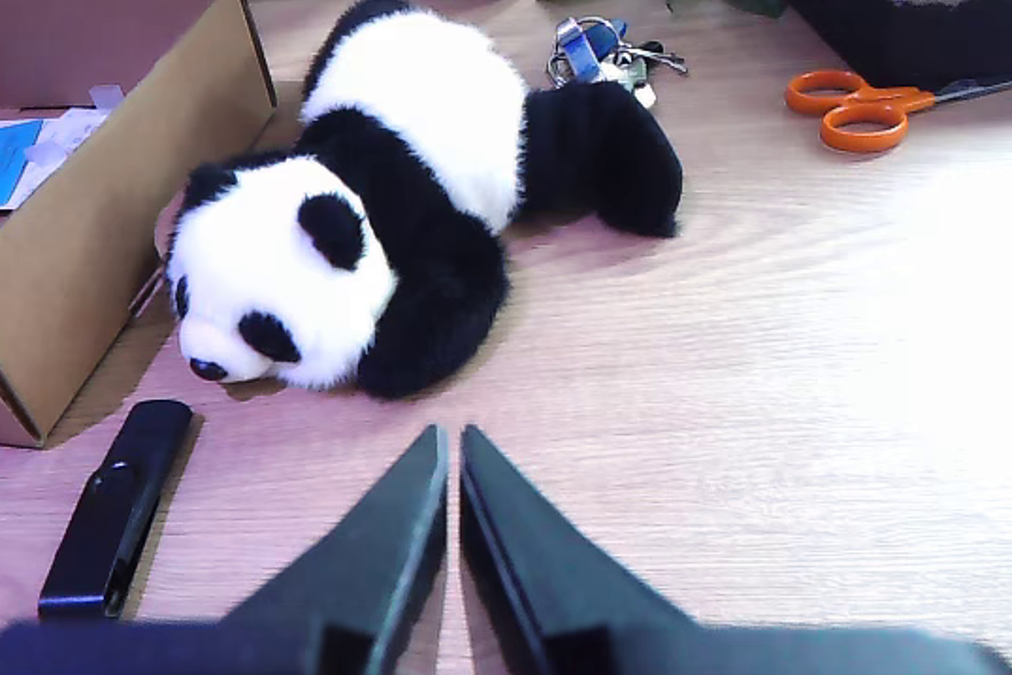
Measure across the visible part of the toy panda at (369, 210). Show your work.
Actual size: about 16.5 cm
Edges: (180, 330), (569, 85)
Apparent size = sqrt((569 - 180)^2 + (330 - 85)^2) = 460 px
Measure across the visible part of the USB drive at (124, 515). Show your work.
Actual size: about 2.2 cm
Edges: (79, 496), (152, 527)
Apparent size = sqrt((152 - 79)^2 + (527 - 496)^2) = 79 px
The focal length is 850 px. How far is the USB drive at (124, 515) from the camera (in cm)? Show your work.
Distance from the camera = focal length * actual size / apparent size = 850 * 2.2 / 79 = 23.7 cm
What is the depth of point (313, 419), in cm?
25.1
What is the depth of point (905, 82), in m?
0.36
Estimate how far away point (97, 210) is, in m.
0.29
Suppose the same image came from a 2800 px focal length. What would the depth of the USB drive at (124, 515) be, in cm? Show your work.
Distance from the camera = focal length * actual size / apparent size = 2800 * 2.2 / 79 = 78.0 cm
